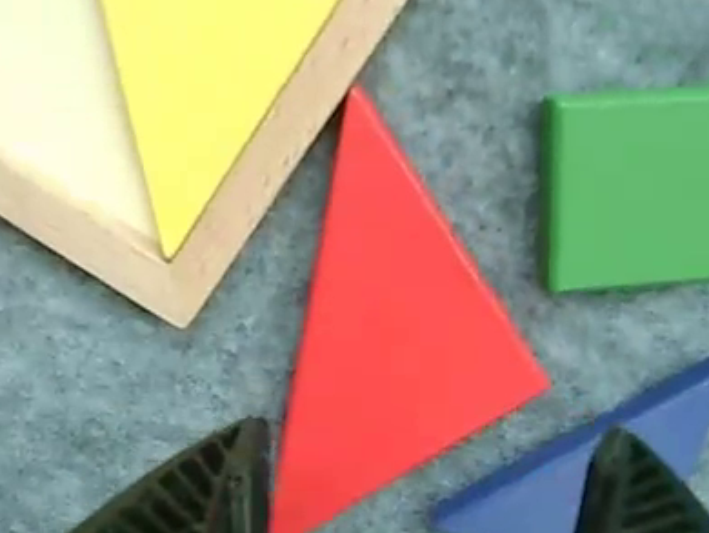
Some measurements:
[request] What's the camera's distance to the surface at <57, 133>? No need to be exact.
[reply] approx. 0.15 m
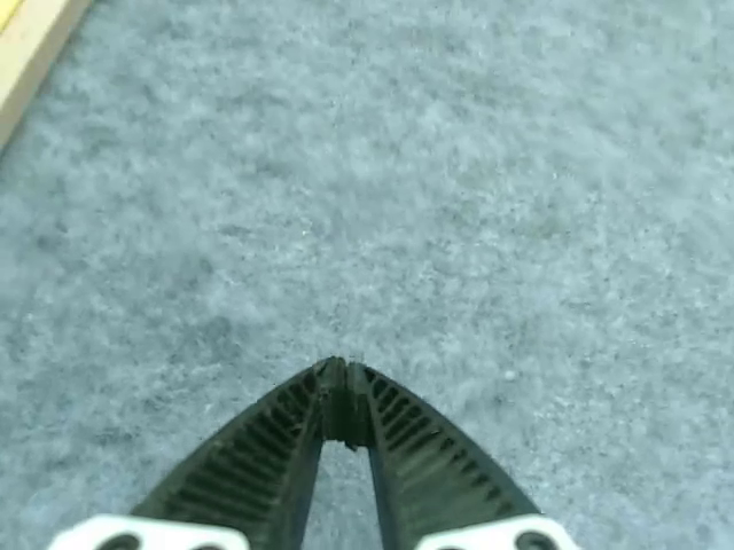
[request] What's the camera's distance to the surface at <298, 418>? No need to be exact.
[reply] approx. 0.10 m
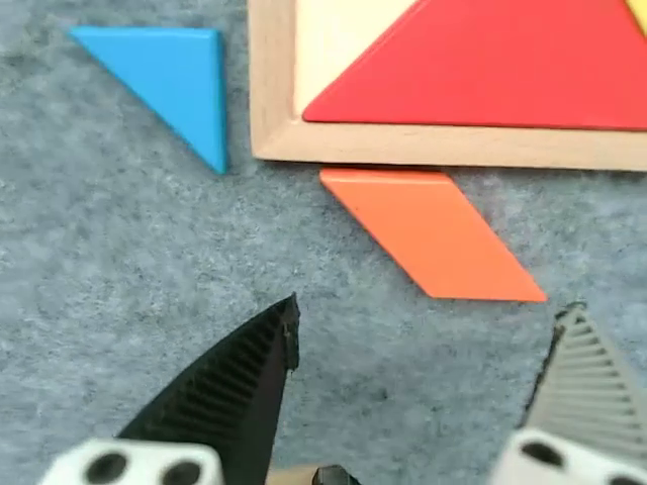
[request] What's the camera's distance to the blue triangle at <167, 82>? No need to be exact.
[reply] approx. 0.11 m
